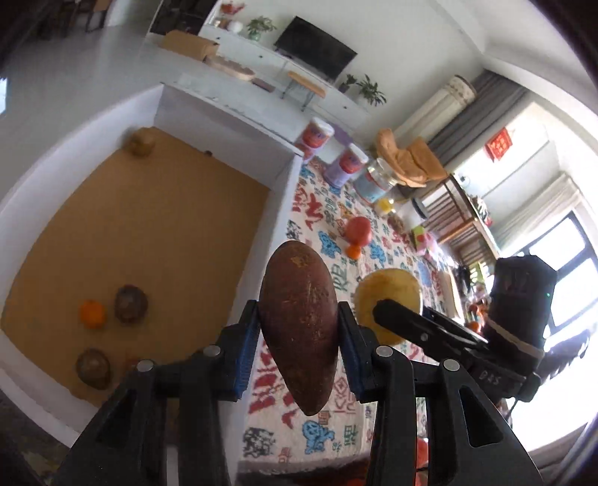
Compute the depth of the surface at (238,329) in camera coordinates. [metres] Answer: 0.095
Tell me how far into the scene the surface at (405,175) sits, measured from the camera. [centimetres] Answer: 188.2
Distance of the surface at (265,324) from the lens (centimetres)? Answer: 10.7
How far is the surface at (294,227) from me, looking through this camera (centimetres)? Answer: 44.4
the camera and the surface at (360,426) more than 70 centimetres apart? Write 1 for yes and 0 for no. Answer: 0
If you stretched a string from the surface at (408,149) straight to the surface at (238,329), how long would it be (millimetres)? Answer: 2791
